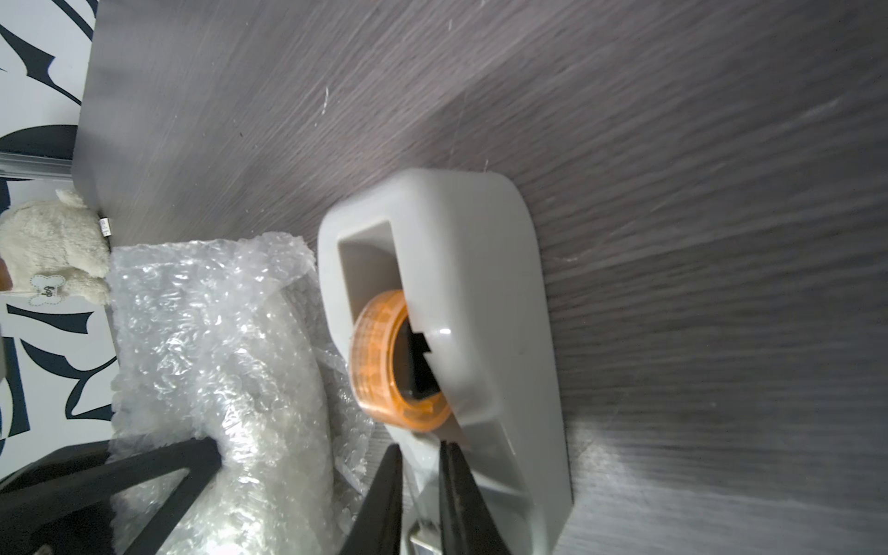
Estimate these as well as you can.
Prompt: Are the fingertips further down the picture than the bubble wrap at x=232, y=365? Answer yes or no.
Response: yes

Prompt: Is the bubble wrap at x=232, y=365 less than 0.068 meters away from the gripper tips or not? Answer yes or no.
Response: no

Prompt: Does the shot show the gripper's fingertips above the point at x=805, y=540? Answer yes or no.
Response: yes

